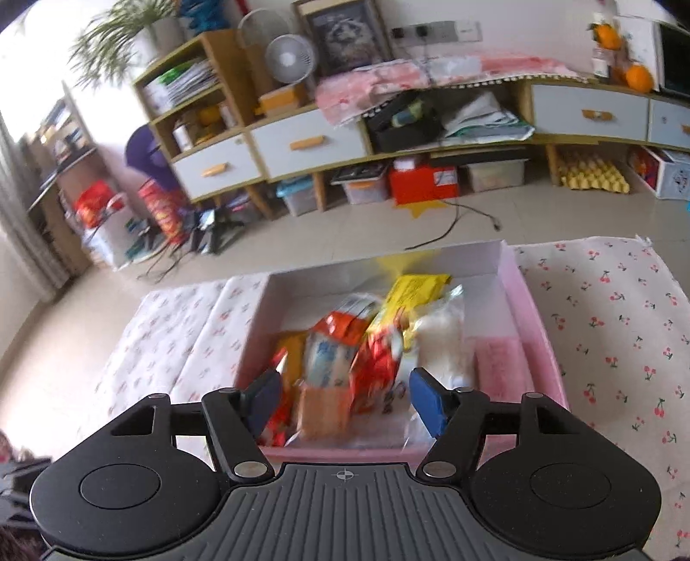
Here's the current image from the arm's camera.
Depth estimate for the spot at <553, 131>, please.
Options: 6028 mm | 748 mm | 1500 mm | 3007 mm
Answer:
748 mm
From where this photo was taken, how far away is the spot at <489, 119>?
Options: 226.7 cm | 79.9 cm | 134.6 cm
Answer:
79.9 cm
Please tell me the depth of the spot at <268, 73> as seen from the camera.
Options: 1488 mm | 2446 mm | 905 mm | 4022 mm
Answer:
905 mm
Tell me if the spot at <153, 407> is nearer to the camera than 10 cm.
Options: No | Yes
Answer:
Yes
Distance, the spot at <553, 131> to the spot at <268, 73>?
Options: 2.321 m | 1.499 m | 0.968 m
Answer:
0.968 m
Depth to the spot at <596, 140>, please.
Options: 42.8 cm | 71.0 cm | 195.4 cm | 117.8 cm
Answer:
71.0 cm
